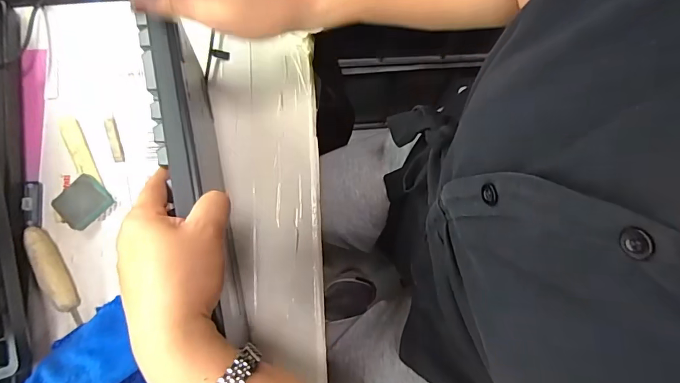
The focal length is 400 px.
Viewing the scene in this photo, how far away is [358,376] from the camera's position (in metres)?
0.453

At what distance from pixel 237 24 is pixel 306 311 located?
0.275 meters

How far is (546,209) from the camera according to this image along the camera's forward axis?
182 millimetres

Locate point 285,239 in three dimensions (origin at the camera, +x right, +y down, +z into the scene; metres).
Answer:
(-0.059, 0.051, 0.424)

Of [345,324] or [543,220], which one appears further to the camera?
[345,324]

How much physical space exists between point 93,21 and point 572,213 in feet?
1.764

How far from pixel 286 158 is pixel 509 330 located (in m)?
0.297

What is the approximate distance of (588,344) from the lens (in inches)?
6.74

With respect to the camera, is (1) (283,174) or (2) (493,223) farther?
(1) (283,174)

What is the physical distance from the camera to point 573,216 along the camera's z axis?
0.173m

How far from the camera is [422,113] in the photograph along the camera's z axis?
0.400 m

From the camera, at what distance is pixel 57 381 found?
362mm

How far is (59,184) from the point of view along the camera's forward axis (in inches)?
17.00

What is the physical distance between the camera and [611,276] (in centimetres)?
16.1

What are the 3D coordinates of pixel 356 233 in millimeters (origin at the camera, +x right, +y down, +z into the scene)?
(25, 62, 586)

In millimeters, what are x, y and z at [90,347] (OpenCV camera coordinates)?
(-234, 146, 370)

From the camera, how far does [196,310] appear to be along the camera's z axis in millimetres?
234

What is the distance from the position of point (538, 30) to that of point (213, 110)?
337mm

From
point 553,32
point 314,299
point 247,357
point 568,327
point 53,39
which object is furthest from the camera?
point 53,39

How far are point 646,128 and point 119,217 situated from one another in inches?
17.91

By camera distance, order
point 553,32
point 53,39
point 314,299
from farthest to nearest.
point 53,39, point 314,299, point 553,32

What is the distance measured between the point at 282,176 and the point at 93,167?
20.7 centimetres
